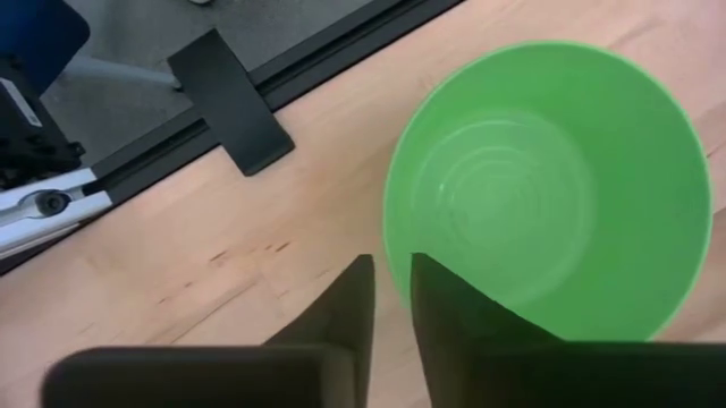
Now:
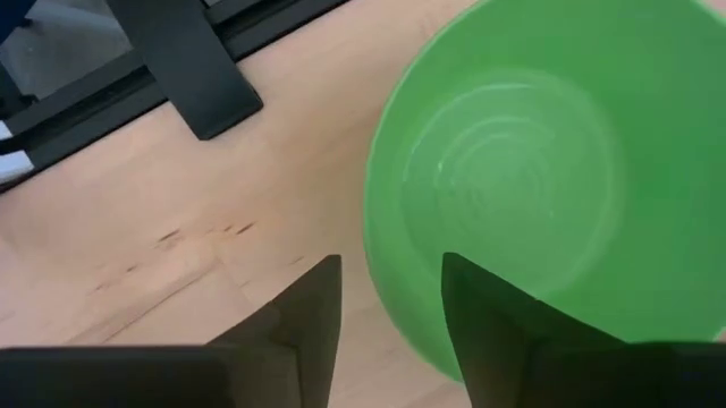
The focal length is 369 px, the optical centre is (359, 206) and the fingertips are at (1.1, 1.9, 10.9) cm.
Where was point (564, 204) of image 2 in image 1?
[547, 217]
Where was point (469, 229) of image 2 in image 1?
[467, 241]
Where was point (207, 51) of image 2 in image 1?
[249, 105]
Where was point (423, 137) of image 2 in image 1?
[428, 163]
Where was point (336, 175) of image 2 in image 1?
[355, 200]
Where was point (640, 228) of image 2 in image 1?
[611, 234]
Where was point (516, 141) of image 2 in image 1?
[502, 166]
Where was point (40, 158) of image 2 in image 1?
[116, 196]
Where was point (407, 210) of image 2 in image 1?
[416, 225]
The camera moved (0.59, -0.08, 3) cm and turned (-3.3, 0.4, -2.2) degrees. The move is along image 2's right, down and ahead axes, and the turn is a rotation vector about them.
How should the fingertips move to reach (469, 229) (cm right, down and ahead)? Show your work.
In image 1: (467, 241)
Lens distortion: small
Corrected for the turn = (467, 241) rotated by (3.3, -0.4, 2.2) degrees = (463, 224)
Parallax in x = 463 - 469 = -6 px, too small to triangulate
Estimated depth ~ 14.0 cm
Right of the camera = (x - centre x) * depth / focal length = (469 - 359) * 14.0 / 369 = 4.2 cm
Down from the camera = (y - centre y) * depth / focal length = (229 - 206) * 14.0 / 369 = 0.9 cm
From the fingertips = (right, down, depth) - fingertips = (4.2, 0.9, 14.0) - (1.1, 1.9, 10.9) = (3.1, -1.0, 3.1) cm
Would the fingertips close on that exact spot? no
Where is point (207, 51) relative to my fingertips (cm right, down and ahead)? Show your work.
In image 1: (249, 105)
Lens distortion: small
Corrected for the turn = (249, 105) rotated by (3.3, -0.4, 2.2) degrees = (249, 77)
Parallax in x = 249 - 207 = 42 px
Pixels from centre = 249 - 359 = -110 px
Depth = (focal length * move right - pixels from centre * move ahead) / parallax = (369 * 0.59 - (-110) * 3) / 42 = (217.71 - (-330)) / 42 = 547.71 / 42 = 13.0 cm
Right of the camera = (x - centre x) * depth / focal length = (207 - 359) * 13.0 / 369 = -5.4 cm
Down from the camera = (y - centre y) * depth / focal length = (51 - 206) * 13.0 / 369 = -5.5 cm
From the fingertips = (right, down, depth) - fingertips = (-5.4, -5.5, 13.0) - (1.1, 1.9, 10.9) = (-6.5, -7.4, 2.1) cm
Would the fingertips close on that exact spot? no
